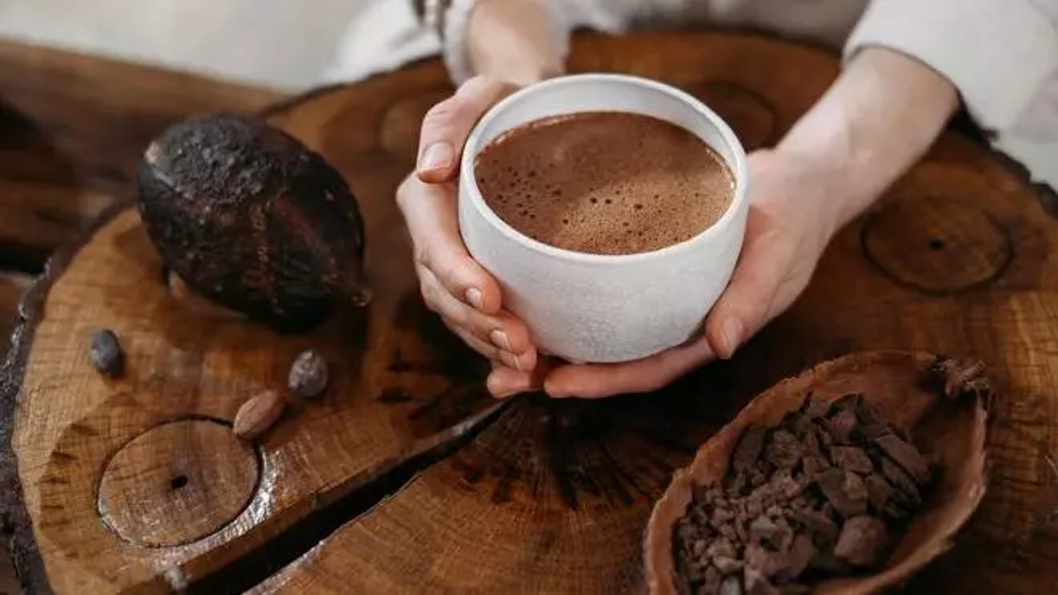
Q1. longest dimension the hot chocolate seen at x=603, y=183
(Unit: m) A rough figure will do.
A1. I'd say 0.09 metres.

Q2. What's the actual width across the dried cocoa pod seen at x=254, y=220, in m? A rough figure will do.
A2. 0.07 metres

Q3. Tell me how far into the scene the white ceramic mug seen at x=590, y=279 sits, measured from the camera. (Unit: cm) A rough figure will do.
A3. Maybe 66 centimetres.

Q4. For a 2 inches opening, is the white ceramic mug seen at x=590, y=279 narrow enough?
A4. Nope

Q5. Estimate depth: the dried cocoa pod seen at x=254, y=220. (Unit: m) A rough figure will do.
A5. 0.73 metres or so.

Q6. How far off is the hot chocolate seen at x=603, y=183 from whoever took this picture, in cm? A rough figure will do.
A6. Maybe 71 centimetres.

